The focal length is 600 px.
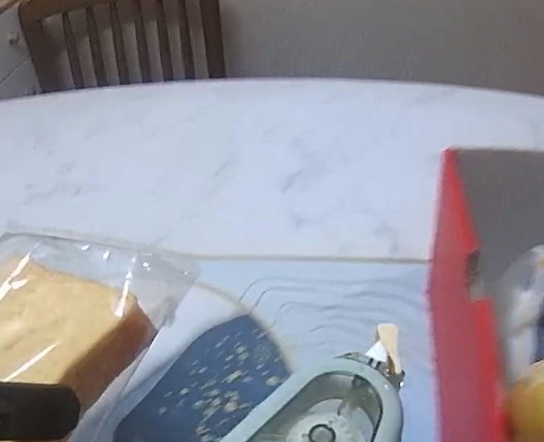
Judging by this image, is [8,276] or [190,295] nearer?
[8,276]

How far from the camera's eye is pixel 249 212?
0.459m

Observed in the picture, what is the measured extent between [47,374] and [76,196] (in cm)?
34.2

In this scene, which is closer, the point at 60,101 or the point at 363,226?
the point at 363,226

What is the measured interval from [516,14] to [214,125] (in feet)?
3.004

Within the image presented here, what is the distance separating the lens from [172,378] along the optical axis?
33.5cm

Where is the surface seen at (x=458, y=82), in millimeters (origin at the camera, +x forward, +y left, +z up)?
(1297, -415, 326)

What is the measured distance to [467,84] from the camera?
4.256ft

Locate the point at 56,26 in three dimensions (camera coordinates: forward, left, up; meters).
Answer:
(1.239, 0.474, 0.452)

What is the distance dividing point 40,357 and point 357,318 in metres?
0.216

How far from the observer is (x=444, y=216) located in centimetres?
30.0

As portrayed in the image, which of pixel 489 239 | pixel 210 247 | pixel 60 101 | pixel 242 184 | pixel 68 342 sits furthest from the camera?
pixel 60 101

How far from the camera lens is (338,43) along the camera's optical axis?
1277mm

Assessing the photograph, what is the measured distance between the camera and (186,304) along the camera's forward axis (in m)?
0.384

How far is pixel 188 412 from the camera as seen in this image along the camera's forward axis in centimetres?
31.4

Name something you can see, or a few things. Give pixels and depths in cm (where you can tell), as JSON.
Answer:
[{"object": "open red box", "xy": [466, 347]}, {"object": "dark blue mat", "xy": [216, 387], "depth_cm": 32.8}, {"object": "marble table", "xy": [176, 154], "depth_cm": 54.2}, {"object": "wooden chair", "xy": [128, 25], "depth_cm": 125.1}]

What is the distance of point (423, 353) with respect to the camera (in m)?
0.333

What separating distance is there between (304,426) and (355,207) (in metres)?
0.322
